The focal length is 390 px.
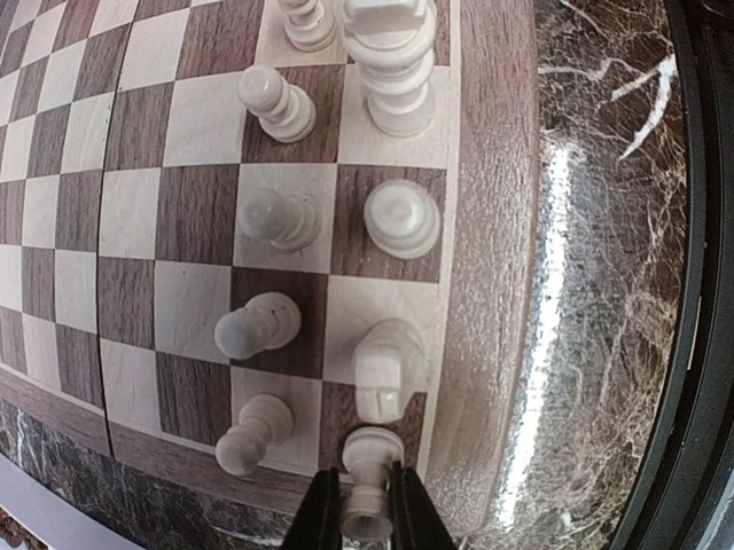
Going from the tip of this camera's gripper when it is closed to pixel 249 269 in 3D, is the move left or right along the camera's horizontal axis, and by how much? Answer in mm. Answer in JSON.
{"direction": "left", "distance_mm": 34}

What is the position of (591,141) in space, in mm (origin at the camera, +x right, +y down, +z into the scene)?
(80, -46, 114)

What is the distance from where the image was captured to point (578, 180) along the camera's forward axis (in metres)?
0.116

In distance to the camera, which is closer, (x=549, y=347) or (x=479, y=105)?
(x=479, y=105)

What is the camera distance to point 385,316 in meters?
0.105

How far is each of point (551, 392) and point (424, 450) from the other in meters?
0.051

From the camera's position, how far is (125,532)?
0.166 m

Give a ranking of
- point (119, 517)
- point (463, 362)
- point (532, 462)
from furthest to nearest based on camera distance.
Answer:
point (119, 517) → point (532, 462) → point (463, 362)

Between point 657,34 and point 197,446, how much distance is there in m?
0.234

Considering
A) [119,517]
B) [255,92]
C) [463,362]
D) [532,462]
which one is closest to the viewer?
[255,92]

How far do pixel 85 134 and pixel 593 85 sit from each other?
7.51 inches

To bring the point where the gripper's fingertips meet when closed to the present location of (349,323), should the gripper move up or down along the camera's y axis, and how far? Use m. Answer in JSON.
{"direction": "up", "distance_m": 0.041}

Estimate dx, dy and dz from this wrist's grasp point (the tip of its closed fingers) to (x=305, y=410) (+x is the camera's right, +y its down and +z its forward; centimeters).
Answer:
(-1.8, -1.4, 1.9)

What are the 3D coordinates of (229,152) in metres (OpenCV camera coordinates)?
(-0.038, -0.037, 0.110)

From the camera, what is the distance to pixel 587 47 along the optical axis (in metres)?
0.110

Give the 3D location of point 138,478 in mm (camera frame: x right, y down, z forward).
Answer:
(-110, 102, 159)

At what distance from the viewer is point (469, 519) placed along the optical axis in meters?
0.106

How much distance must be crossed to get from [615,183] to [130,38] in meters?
0.187

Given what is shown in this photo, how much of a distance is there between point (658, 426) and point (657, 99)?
0.125 m

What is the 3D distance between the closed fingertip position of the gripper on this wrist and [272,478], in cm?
4.0

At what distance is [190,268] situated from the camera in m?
0.115

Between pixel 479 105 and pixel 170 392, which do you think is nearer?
pixel 479 105

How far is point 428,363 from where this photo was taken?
0.342 feet

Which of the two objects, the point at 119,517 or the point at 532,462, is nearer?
the point at 532,462

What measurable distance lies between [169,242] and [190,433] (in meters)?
0.065

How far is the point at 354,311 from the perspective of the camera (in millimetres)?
107

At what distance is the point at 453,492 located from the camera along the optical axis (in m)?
0.106
